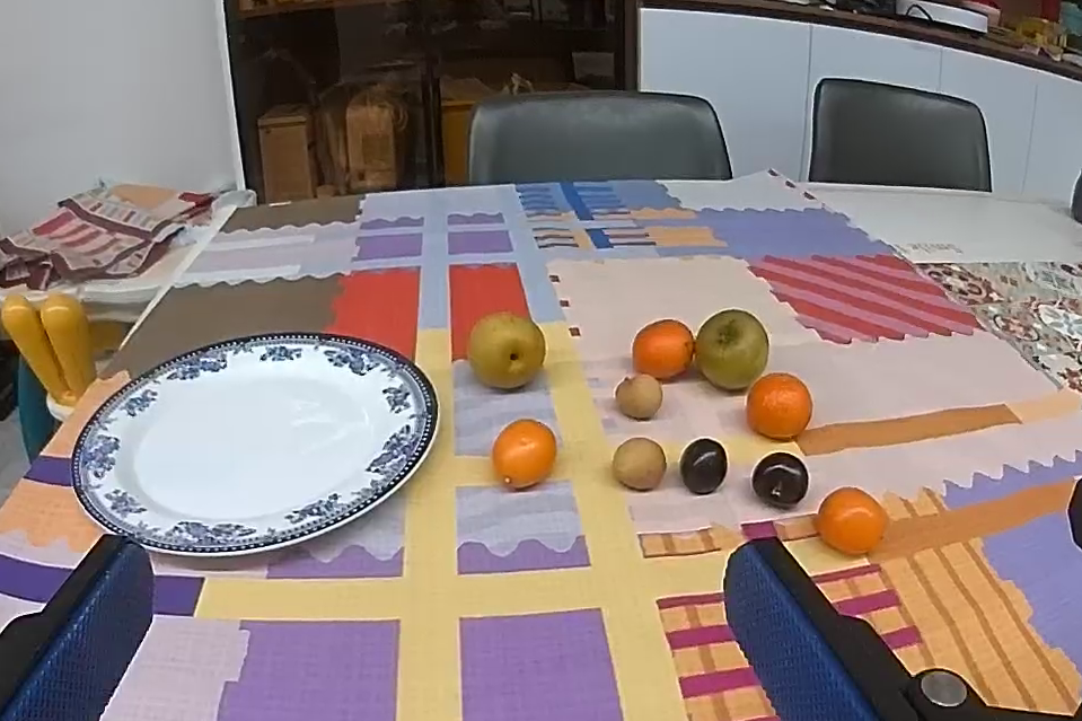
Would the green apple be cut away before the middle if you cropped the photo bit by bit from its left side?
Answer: No.
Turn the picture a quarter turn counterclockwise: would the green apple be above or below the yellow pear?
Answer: Above.
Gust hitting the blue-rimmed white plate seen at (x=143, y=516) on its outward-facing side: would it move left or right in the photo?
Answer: Right.
